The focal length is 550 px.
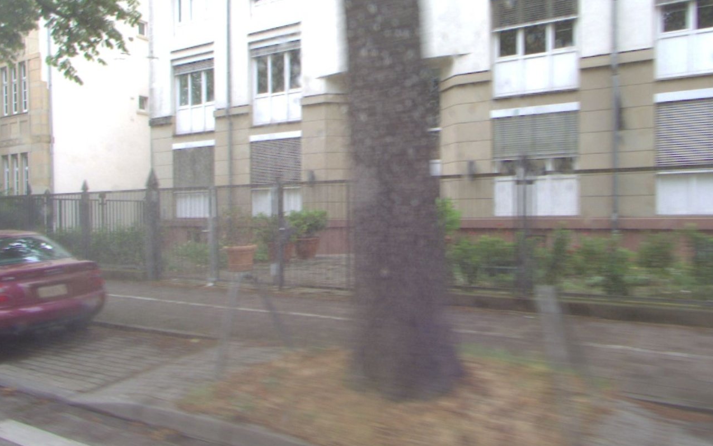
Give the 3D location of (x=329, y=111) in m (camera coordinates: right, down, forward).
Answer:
(-0.83, -3.26, 16.80)

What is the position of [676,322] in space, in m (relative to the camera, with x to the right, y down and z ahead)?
(4.00, 1.19, 6.78)

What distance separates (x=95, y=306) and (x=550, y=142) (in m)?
10.6

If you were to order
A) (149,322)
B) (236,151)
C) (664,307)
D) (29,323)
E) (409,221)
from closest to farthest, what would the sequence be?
(409,221) → (29,323) → (664,307) → (149,322) → (236,151)

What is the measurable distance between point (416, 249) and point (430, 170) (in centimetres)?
57

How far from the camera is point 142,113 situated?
29240 mm

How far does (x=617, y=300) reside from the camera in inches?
288

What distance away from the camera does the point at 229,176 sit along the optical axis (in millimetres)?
18829

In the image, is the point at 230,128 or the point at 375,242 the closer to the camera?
the point at 375,242

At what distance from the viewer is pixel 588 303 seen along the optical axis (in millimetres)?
7350

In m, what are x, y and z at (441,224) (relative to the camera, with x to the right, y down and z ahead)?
(0.64, 0.01, 4.08)

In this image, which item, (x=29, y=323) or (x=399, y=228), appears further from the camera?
(x=29, y=323)

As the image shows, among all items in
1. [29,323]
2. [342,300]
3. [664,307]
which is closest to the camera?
[29,323]

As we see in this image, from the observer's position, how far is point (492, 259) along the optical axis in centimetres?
857

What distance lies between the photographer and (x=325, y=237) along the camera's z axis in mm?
16829

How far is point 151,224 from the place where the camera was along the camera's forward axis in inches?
475

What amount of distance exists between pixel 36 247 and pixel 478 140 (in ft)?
34.0

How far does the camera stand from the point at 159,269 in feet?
39.7

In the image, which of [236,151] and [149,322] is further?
[236,151]

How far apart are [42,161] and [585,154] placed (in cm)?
2298

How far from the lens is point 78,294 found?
700cm

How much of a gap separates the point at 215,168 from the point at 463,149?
915cm

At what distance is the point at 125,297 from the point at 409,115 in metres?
7.56
